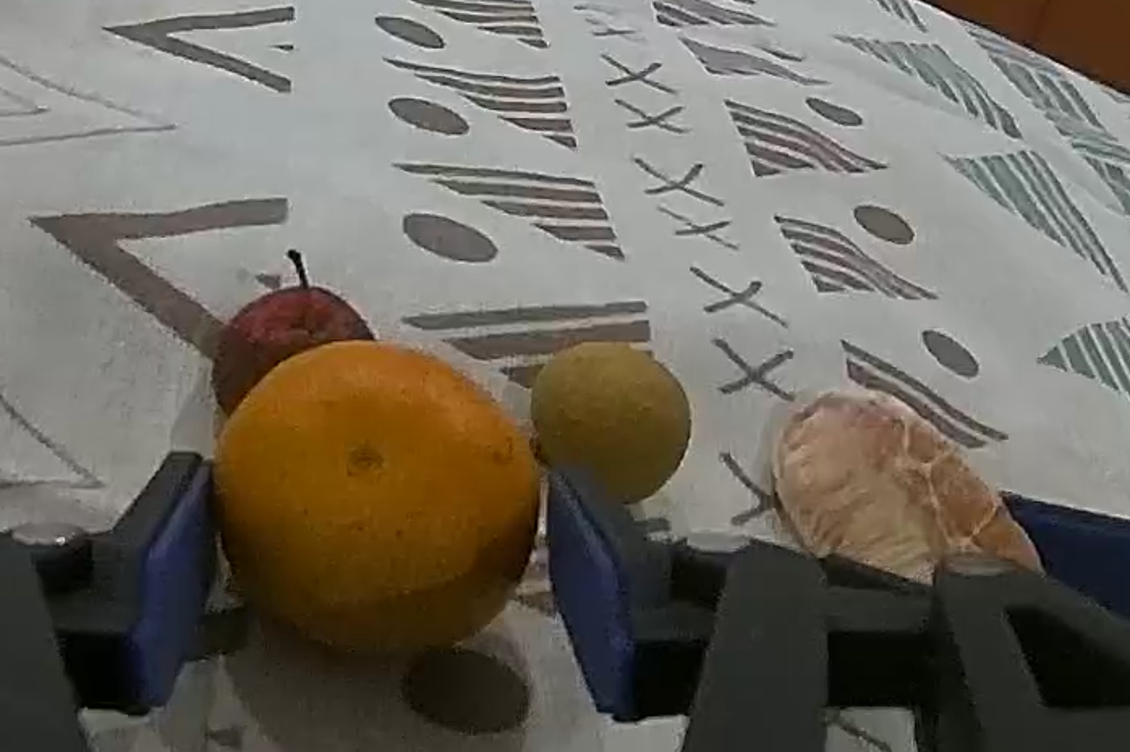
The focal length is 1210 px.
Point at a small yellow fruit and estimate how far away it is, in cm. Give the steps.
Location: (611, 411)
Edge pixels: (536, 377), (685, 451)
Apparent span = sqrt((685 - 536)**2 + (451 - 377)**2) = 166 px
Actual span ~ 2.8 cm
Depth = focal length * actual span / apparent span = 1210 * 2.8 / 166 = 20.4 cm
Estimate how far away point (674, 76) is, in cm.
32.4
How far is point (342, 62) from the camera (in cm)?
27.9
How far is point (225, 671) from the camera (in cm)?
14.9
